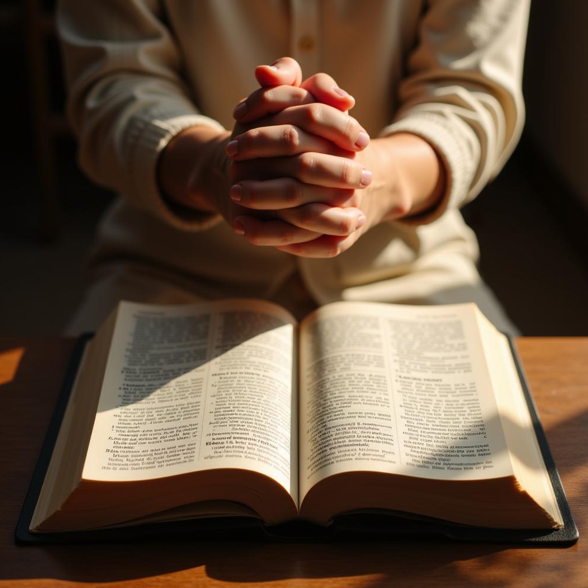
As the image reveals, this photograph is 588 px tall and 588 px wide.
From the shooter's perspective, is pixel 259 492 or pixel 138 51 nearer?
pixel 259 492

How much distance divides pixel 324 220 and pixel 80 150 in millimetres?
432

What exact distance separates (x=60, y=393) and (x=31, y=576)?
223 millimetres

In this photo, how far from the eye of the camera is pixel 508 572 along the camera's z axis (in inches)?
21.2

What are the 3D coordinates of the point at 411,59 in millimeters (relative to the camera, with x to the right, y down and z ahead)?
(159, -318, 988)

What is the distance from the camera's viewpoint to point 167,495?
1.84 feet

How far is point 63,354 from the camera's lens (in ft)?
2.57

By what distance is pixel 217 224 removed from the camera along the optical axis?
3.27 feet

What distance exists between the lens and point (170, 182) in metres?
0.86

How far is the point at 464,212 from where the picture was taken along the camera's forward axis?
234 centimetres

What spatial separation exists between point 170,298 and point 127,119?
233mm

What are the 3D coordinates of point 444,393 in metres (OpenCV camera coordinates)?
(0.13, 0.09, 0.65)

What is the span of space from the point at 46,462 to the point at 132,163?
0.39 metres

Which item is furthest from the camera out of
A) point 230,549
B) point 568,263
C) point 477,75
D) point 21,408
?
point 568,263

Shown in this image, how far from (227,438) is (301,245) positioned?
0.81ft

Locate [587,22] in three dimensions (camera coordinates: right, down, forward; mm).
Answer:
(784, -724, 1946)

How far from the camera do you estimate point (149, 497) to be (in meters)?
0.56

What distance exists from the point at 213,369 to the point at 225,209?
0.67ft

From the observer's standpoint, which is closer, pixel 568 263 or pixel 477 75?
pixel 477 75

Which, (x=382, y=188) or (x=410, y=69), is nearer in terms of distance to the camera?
(x=382, y=188)

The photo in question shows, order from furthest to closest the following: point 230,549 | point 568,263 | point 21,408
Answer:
point 568,263
point 21,408
point 230,549

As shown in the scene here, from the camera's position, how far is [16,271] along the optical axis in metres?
2.10

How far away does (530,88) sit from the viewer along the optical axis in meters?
2.43
